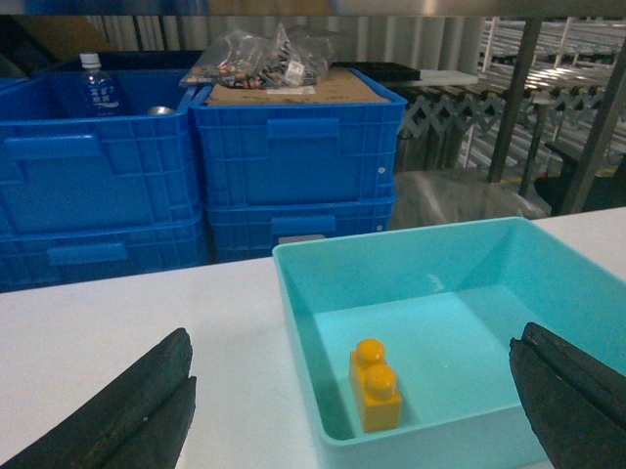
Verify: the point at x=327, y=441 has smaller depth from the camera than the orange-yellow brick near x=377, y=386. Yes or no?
Yes
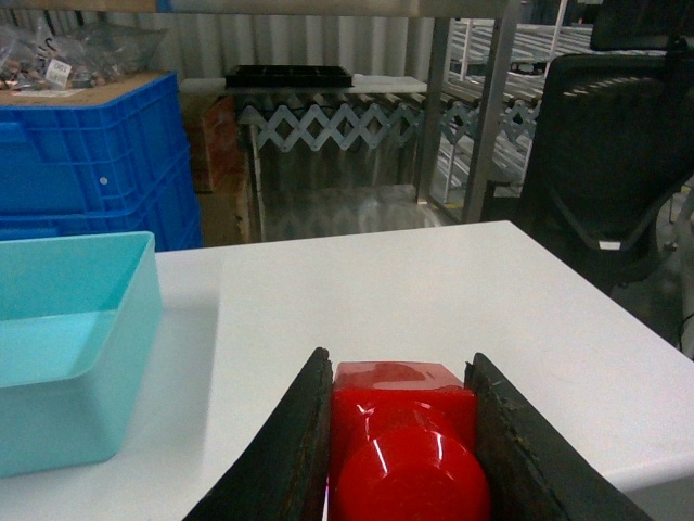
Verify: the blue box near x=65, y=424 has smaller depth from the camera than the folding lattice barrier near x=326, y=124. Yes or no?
Yes
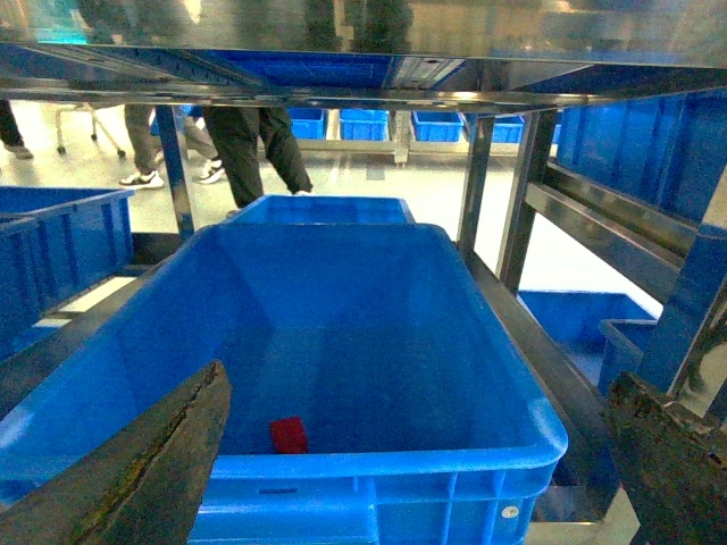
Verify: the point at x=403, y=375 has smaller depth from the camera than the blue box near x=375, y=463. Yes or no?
No
